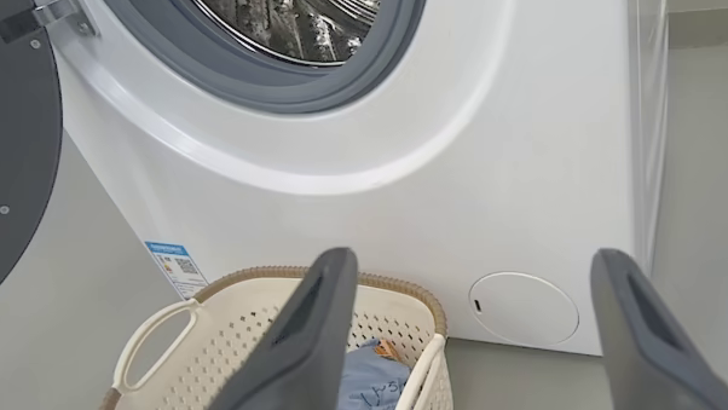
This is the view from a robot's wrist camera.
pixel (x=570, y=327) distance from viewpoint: 21.6 in
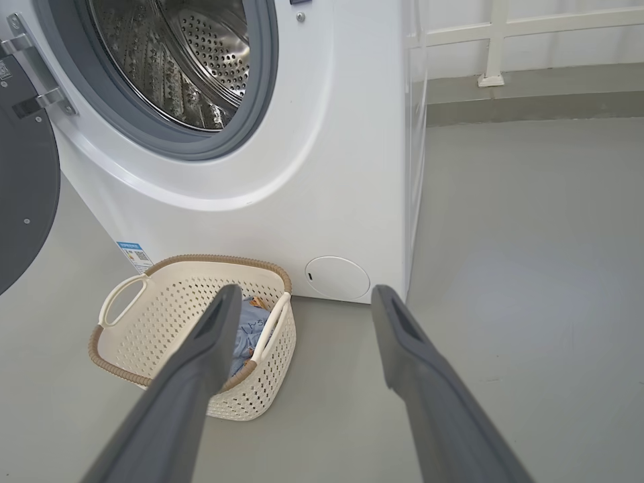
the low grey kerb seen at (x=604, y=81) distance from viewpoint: 37.5 in
